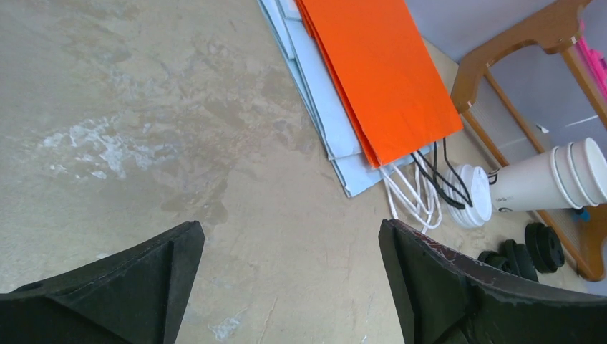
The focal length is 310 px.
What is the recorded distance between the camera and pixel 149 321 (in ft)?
0.330

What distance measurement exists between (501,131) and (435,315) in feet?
1.997

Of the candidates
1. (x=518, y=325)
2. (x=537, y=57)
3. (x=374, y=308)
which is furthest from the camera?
(x=537, y=57)

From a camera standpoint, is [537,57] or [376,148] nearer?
[376,148]

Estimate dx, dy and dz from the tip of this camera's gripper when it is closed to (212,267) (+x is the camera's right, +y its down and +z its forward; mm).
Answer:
(-63, 43, 79)

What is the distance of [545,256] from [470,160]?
8.38 inches

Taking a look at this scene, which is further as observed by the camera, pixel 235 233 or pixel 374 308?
pixel 374 308

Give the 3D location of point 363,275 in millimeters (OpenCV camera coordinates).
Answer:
(55, 100, 306)

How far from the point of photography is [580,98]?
573 mm

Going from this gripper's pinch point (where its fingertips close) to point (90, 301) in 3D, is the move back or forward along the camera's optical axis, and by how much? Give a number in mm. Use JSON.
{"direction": "back", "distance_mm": 75}

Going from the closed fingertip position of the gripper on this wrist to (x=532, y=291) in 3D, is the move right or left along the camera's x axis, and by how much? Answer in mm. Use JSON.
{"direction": "right", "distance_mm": 59}

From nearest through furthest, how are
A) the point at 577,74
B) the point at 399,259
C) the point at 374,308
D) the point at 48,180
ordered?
the point at 399,259 → the point at 48,180 → the point at 374,308 → the point at 577,74

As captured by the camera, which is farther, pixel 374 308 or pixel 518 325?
pixel 374 308

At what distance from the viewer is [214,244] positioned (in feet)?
0.762

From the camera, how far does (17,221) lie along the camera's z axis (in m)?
0.173

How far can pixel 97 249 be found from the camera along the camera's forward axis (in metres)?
0.191

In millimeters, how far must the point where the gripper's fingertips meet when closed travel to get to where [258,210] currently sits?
117

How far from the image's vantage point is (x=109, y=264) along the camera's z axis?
0.295 ft

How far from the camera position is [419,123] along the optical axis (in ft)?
1.223

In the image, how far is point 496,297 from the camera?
0.215 feet

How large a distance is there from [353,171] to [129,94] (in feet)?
0.704

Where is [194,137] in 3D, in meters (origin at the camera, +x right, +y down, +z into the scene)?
(-0.091, -0.030, 0.246)

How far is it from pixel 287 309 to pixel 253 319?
0.099ft

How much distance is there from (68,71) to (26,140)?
0.180 feet

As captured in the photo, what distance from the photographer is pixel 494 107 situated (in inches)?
23.56

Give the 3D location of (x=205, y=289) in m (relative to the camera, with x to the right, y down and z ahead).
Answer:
(-0.074, 0.082, 0.220)

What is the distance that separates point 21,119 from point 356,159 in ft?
0.888
